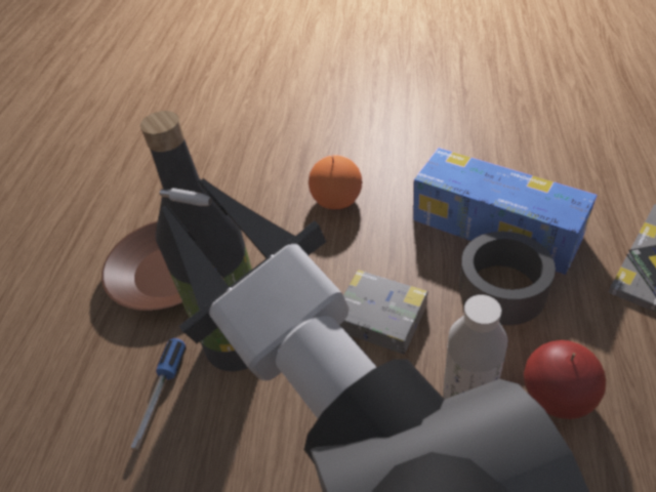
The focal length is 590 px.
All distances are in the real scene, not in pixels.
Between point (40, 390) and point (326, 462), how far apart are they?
0.49 metres

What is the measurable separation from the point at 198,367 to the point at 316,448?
1.238 ft

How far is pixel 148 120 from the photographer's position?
45.9 cm

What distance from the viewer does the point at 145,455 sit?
1.938ft

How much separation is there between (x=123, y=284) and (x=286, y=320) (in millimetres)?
446

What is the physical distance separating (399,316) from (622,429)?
0.24 meters

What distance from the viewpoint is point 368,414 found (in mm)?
296

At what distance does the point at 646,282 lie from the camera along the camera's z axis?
665mm

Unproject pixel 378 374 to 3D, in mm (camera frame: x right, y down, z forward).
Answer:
(27, 67, 309)

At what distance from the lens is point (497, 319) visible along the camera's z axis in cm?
49.2

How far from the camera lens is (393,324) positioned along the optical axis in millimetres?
640

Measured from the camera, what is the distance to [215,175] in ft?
2.90

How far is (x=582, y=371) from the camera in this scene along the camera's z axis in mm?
536

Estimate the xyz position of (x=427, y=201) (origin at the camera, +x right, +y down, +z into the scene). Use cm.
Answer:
(12.6, -5.6, 74.4)

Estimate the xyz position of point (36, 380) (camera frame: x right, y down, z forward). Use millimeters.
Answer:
(-325, 151, 663)

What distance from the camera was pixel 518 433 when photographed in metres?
0.28

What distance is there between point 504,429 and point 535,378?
0.987 feet

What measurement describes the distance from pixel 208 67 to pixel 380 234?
549 mm
